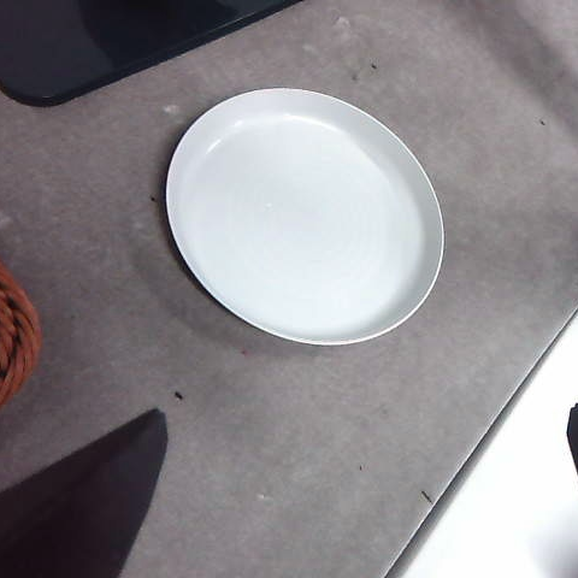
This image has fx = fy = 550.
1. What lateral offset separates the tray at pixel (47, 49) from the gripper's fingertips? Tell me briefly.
0.202 m left, approximately.
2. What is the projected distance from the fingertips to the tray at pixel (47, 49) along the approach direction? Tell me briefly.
Approx. 0.268 m.
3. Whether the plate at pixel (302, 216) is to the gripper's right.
no
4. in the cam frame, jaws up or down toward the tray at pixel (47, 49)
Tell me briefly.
Direction: up.
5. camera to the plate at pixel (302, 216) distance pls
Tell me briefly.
It's 0.371 m away.
